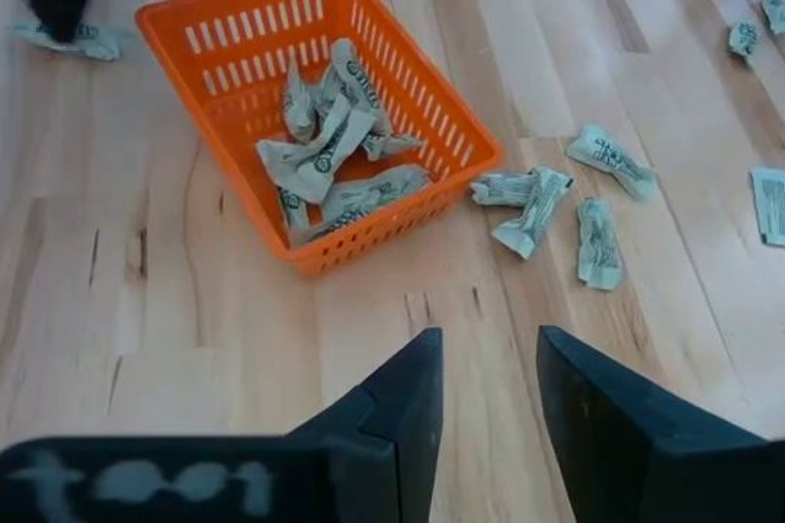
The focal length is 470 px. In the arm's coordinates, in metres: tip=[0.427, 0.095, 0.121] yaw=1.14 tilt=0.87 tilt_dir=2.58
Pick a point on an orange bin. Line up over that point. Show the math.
Orange bin: pixel (224, 42)
Spot straight below the gripper: (437, 439)
Offset right in the picture ≈ -0.123 m
Offset up in the picture ≈ 0.188 m
Picture right, in the arm's axes = (cos(yaw), sin(yaw)) = (cos(1.14), sin(1.14)) = (0.418, 0.909)
Picture up, in the arm's axes = (-sin(yaw), cos(yaw)) = (-0.909, 0.418)
Move = offset right × picture right + offset up × picture up = -0.123 × (0.418, 0.909) + 0.188 × (-0.909, 0.418) = (-0.222, -0.033) m
New position = tip + move = (0.427, 0.095) + (-0.222, -0.033) = (0.205, 0.062) m
Length of the move = √((-0.222)² + (-0.033)²) = 0.224 m
Already lined up (within 0.02 m)? 0.224 ≥ 0.02, so no
